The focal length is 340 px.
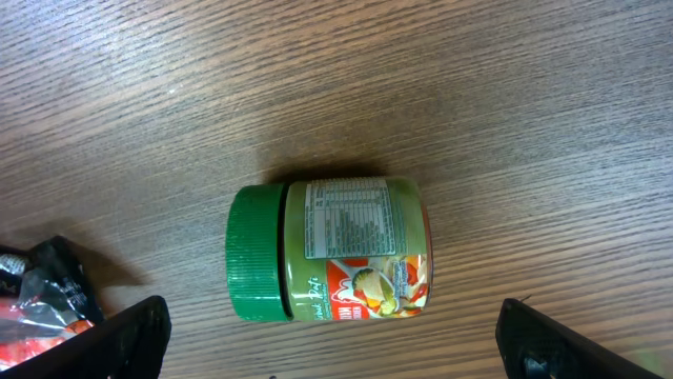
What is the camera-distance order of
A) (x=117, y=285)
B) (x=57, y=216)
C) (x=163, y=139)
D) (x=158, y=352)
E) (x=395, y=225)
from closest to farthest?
(x=158, y=352)
(x=395, y=225)
(x=163, y=139)
(x=57, y=216)
(x=117, y=285)

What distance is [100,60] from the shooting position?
161mm

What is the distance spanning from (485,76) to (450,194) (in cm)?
6.4

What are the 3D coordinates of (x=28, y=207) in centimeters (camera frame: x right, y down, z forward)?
(-18.3, 1.1, 20.3)

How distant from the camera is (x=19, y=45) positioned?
0.16 meters

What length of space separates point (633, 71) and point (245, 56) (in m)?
0.18

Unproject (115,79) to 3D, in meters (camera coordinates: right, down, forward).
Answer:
(-0.106, -0.053, 0.165)

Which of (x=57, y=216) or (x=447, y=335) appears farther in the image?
(x=447, y=335)

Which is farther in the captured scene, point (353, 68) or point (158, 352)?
point (353, 68)

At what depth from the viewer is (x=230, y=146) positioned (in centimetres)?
18.0

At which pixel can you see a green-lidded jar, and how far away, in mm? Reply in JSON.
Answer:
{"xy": [328, 250], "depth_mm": 135}

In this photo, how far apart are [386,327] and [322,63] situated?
0.615 ft

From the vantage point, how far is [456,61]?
157 mm

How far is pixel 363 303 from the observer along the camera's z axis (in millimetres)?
138

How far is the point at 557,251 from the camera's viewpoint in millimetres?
209

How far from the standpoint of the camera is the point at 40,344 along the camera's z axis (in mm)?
218

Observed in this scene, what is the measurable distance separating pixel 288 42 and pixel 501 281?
0.19 m

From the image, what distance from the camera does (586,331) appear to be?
24.4 centimetres
